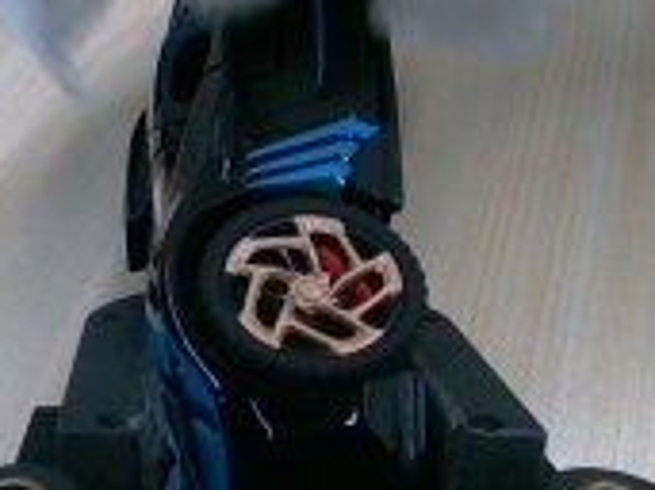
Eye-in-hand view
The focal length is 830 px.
Question: Guess how far the black-and-blue toy car at x=277, y=323 is from the lens. Give it in cm. Round it.
Answer: approximately 7 centimetres

Question: Out of the spot at pixel x=63, y=258 and the spot at pixel x=354, y=243, which one is the farther away?
Answer: the spot at pixel x=63, y=258

Question: Camera-to-spot at pixel x=300, y=442 range? Give it in cm. Round it.
Answer: approximately 7 centimetres

Question: What's farther from the viewpoint: the spot at pixel x=281, y=9 or the spot at pixel x=473, y=243?
Answer: the spot at pixel x=473, y=243

Question: Camera-to-spot at pixel x=231, y=350 range? Give it in cm. Round it.
Answer: approximately 7 centimetres

Question: Checking: how far is the black-and-blue toy car at x=277, y=323 from the spot at pixel x=354, y=243? Give it in cm. Round it.
Answer: approximately 1 centimetre

Question: Give the depth of the spot at pixel x=499, y=484 relative to the camera. Give it in cm. Round it.
Answer: approximately 7 centimetres

